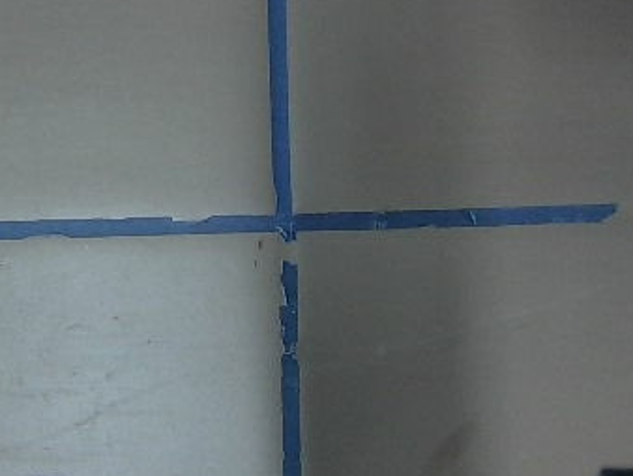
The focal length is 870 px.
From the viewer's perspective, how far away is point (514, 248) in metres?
0.495

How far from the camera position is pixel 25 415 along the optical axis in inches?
19.17

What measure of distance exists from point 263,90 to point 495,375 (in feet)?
0.678

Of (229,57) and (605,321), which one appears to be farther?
(605,321)

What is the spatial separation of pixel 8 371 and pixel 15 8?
0.203 metres

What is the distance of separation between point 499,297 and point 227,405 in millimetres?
165

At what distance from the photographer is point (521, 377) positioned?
0.504 meters

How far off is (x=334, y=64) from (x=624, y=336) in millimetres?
224

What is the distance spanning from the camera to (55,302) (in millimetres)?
481

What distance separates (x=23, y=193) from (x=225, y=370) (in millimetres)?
150

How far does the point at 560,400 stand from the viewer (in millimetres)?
507

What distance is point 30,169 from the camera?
0.471m

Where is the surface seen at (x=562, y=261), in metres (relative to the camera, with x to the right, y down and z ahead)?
(0.138, 0.013, 0.497)

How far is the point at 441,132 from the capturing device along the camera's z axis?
484 millimetres

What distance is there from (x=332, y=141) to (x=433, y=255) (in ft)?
0.281

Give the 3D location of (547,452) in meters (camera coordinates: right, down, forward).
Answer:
(0.130, 0.121, 0.510)

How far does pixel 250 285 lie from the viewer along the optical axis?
1.598 feet

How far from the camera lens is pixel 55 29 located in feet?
1.519

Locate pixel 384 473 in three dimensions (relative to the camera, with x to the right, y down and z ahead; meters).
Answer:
(0.038, 0.133, 0.505)

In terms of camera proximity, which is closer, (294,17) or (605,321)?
(294,17)
